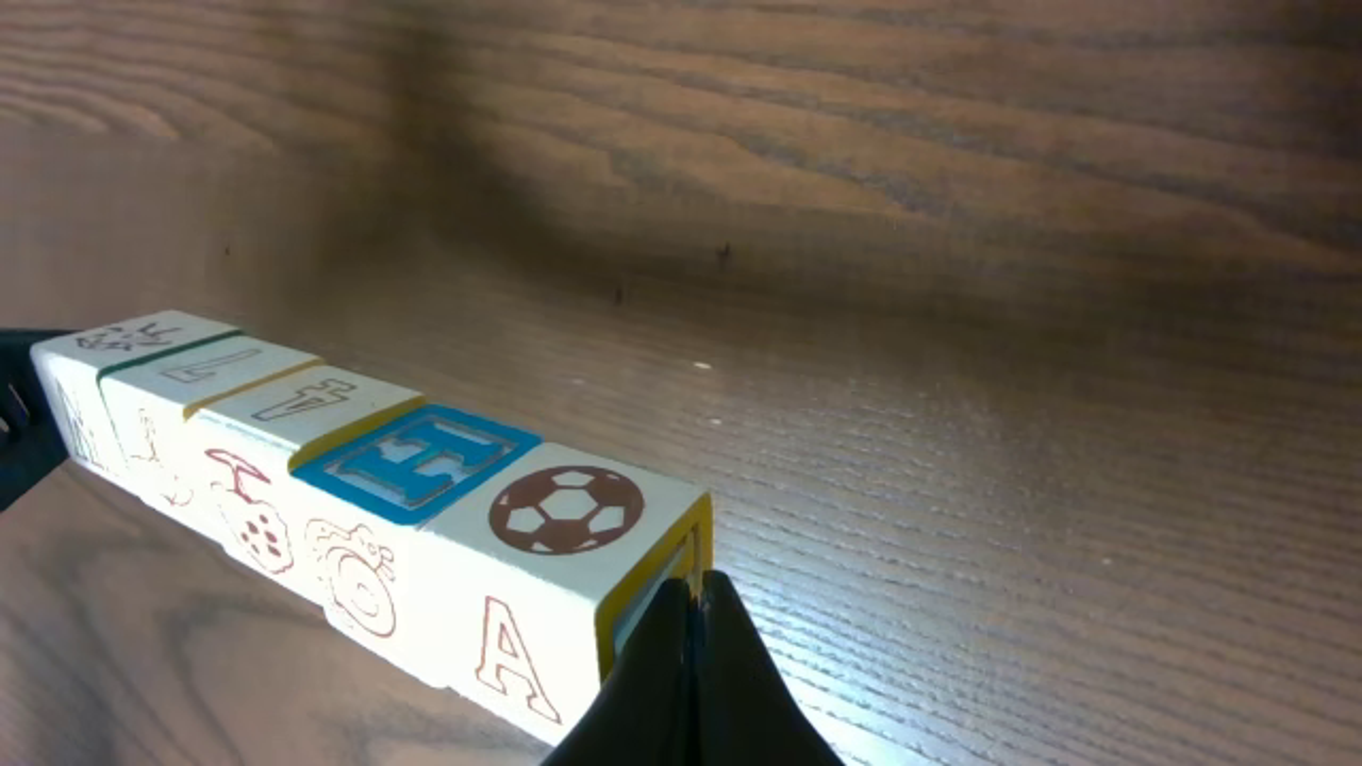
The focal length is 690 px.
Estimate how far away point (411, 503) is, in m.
0.10
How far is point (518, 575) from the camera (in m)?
0.09
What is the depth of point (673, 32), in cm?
22.7
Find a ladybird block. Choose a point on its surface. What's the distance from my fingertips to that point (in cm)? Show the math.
Where the fingertips would meet: at (673, 634), depth ≈ 9.5 cm
Ladybird block: at (277, 424), depth ≈ 12.1 cm
Forward = object depth − fingertip depth = 12.1 − 9.5 = 2.6 cm
Right of the fingertips ≈ -7.0 cm
Down from the fingertips ≈ -2.7 cm
Distance = √(forward² + right² + down²) = √(2.6² + (-7.0)² + (-2.7)²) = 7.9 cm
